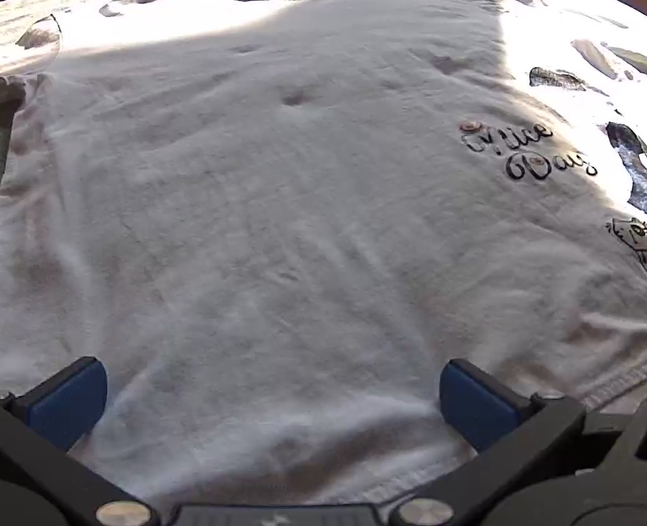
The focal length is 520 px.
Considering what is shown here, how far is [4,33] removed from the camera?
0.370 m

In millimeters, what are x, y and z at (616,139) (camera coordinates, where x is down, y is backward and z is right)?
(-71, -267, 178)

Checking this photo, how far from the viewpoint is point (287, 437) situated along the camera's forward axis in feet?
0.443

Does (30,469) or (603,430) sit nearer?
(30,469)

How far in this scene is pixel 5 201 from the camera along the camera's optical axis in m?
0.190

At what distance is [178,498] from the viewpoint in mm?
119

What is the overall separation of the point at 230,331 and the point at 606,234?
0.540ft

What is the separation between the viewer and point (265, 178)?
21.4cm

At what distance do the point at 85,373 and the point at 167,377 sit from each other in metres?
0.031

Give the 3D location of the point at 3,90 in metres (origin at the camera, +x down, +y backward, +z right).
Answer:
(-0.101, -0.246, -0.185)

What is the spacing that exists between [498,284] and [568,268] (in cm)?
3.5

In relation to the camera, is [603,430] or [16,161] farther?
[16,161]

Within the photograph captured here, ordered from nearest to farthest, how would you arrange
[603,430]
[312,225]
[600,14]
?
[603,430], [312,225], [600,14]

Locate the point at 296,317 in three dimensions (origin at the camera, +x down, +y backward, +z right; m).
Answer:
(0.017, -0.164, -0.009)

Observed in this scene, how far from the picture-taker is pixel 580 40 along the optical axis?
1.222 feet

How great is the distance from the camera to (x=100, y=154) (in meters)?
0.217

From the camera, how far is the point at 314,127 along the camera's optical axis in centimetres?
24.4

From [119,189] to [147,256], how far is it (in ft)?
0.141

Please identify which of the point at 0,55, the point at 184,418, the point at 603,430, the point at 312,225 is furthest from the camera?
the point at 0,55

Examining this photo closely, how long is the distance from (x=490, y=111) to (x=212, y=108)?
151 millimetres

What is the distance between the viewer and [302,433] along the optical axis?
136 mm

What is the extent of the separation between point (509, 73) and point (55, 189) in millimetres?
277

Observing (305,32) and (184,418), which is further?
(305,32)
